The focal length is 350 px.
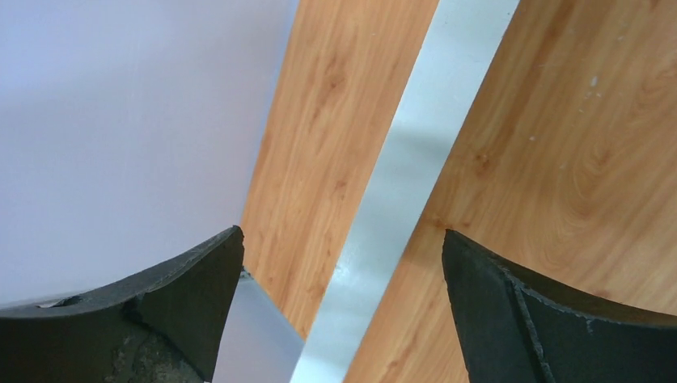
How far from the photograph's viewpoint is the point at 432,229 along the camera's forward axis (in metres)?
0.434

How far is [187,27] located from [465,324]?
583 millimetres

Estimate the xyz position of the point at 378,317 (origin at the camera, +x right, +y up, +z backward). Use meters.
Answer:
(0.058, -0.180, -0.496)

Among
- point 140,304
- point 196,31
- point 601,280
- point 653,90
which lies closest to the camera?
point 140,304

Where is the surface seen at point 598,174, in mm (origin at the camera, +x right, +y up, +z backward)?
(237, 16, -312)

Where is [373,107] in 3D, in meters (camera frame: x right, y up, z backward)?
(0.050, 0.121, -0.501)

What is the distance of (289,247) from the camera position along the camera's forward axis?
0.643 metres

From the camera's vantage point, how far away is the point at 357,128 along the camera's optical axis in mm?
522

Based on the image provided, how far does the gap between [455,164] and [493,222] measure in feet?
0.263

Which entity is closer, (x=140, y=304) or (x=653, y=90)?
(x=140, y=304)

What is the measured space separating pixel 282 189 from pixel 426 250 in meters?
0.315

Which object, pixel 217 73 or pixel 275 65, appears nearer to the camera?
pixel 217 73

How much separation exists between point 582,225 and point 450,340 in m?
0.200

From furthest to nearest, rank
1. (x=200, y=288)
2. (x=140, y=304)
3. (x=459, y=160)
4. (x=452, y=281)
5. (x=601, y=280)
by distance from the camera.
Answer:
1. (x=459, y=160)
2. (x=601, y=280)
3. (x=452, y=281)
4. (x=200, y=288)
5. (x=140, y=304)

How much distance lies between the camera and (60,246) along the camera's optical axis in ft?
1.821

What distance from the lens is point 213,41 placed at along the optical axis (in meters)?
0.571

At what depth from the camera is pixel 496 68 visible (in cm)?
37.7

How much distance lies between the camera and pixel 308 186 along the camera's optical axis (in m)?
0.604

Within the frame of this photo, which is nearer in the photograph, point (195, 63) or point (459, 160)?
point (459, 160)

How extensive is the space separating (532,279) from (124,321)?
9.7cm

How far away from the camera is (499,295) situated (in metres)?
0.094

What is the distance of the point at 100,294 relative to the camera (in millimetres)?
79

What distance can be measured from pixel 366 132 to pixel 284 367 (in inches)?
16.92
